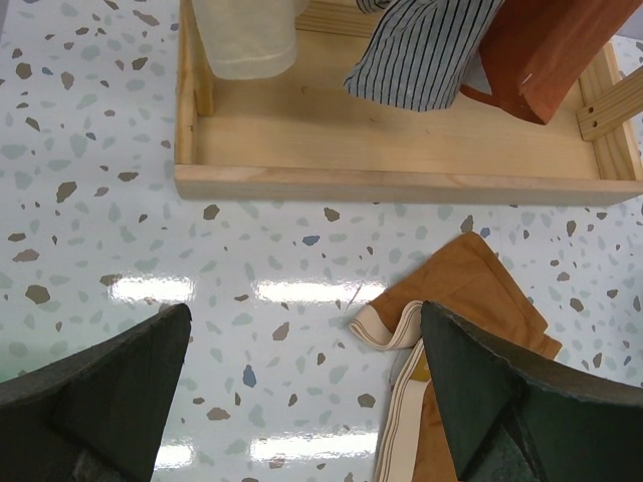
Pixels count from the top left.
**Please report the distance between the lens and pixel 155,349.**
0.116 m or so.

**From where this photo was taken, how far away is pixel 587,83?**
That's 0.560 m.

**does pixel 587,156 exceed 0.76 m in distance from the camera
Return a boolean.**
False

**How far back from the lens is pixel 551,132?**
Roughly 0.541 m.

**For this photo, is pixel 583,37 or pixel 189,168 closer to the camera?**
The nearer one is pixel 583,37.

